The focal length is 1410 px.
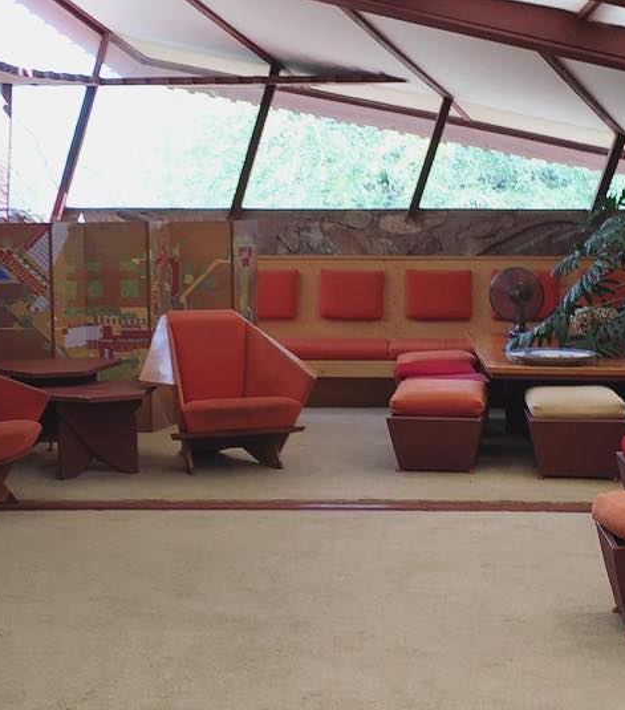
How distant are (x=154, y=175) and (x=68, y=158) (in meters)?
0.74

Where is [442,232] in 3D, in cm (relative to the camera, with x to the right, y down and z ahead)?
(105, -99, 1137)

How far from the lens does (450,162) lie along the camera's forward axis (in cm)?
1144

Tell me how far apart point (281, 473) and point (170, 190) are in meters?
4.61

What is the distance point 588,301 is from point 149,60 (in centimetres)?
440

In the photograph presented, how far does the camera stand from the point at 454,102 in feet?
37.1

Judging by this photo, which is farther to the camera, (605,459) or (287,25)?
(287,25)

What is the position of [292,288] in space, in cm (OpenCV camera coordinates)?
(-16, -52, 1107)

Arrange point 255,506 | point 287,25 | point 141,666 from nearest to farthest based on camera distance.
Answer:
1. point 141,666
2. point 255,506
3. point 287,25

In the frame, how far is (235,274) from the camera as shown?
924 cm

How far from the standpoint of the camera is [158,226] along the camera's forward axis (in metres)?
8.87

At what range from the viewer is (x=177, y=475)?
7.90 m

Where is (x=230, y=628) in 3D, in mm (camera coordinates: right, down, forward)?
(-286, 942, 5076)

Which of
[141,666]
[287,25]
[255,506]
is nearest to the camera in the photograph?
[141,666]

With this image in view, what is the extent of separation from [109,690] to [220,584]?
123cm

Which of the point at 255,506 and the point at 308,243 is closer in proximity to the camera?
the point at 255,506

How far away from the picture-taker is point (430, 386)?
812 centimetres

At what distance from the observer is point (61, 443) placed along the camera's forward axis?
25.8 feet

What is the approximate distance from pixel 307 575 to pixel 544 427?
7.77 ft

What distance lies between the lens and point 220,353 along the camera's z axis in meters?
8.14

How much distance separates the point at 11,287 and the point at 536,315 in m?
3.94

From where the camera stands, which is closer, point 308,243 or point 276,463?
point 276,463

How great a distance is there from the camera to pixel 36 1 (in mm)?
10923
